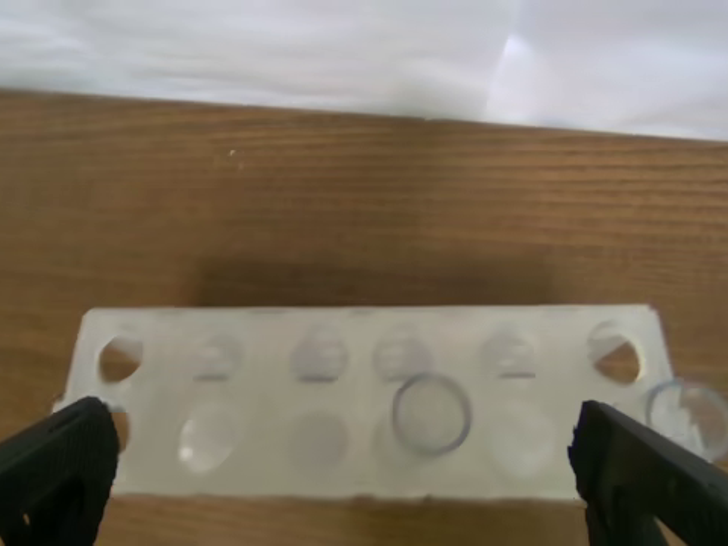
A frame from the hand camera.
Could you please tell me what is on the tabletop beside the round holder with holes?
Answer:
The holder is actually rectangular, with a clear round-rimmed item by its right end.
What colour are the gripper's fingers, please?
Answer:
The gripper's fingers are black.
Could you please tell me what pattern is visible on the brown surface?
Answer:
Wood grain lines
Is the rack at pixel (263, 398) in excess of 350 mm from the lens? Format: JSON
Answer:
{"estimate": false}
